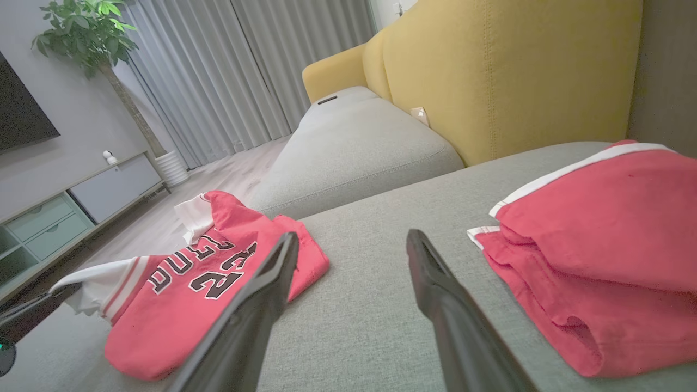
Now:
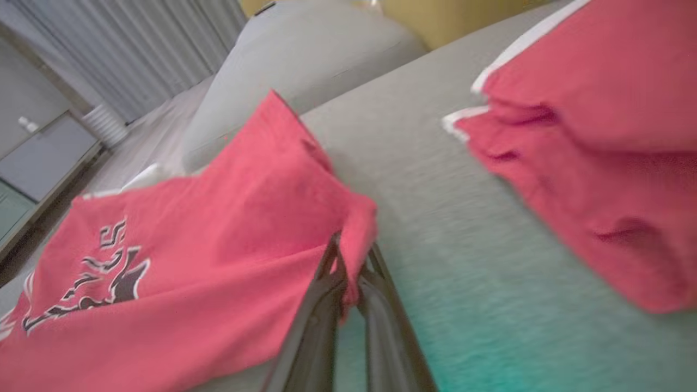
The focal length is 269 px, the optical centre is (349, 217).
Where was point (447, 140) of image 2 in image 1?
[469, 246]
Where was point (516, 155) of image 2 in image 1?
[513, 267]
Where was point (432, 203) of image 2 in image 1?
hidden
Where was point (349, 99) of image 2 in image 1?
[398, 198]
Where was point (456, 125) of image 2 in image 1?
[476, 237]
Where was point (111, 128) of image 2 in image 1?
[175, 171]
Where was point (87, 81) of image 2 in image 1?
[166, 130]
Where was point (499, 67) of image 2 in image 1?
[507, 204]
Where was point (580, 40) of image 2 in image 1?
[560, 198]
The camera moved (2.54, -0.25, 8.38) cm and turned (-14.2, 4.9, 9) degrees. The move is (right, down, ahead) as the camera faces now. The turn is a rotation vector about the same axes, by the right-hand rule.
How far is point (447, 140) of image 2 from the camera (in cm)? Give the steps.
Same point in image 1: (469, 246)
Lens distortion: small
With the camera's turn undone = (469, 246) rotated by (14.2, -4.9, -9) degrees = (441, 162)
Parallax in y = 162 - 140 = 22 px
Pixels from centre = 162 - 217 = -55 px
Depth = (focal length * move down - pixels from centre * move ahead) / parallax = (269 * (-0.25) - (-55) * 8.38) / 22 = (-67.25 - (-460.9)) / 22 = 393.65 / 22 = 17.9 cm
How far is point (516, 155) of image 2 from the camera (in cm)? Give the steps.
Same point in image 1: (513, 267)
Lens distortion: small
With the camera's turn undone = (513, 267) rotated by (14.2, -4.9, -9) degrees = (483, 176)
Parallax in x = 483 - 516 = -33 px
Pixels from centre = 483 - 349 = 134 px
Depth = (focal length * move right - pixels from centre * move ahead) / parallax = (269 * 2.54 - 134 * 8.38) / (-33) = (683.26 - 1122.92) / (-33) = -439.66 / (-33) = 13.3 cm
